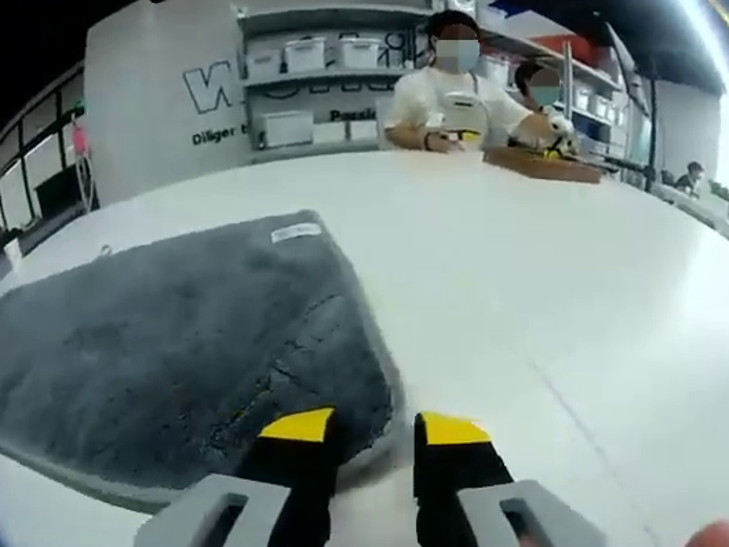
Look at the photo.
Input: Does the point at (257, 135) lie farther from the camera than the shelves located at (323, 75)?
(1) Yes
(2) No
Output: 1
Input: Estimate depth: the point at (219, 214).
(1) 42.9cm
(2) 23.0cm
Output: 1
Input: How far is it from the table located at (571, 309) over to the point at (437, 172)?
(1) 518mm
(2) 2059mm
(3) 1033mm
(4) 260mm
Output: 1
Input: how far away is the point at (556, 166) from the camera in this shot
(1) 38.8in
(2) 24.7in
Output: 2
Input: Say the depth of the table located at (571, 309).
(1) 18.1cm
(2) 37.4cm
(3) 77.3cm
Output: 1
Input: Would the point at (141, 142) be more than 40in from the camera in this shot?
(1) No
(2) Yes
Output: 2
